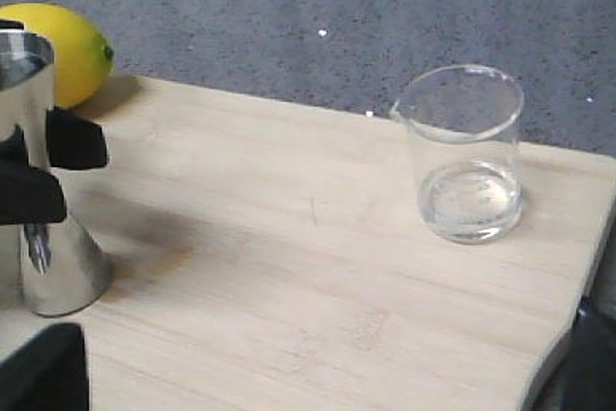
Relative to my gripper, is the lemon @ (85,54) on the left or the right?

Left.

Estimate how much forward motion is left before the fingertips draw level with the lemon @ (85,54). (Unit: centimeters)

32.8 cm.

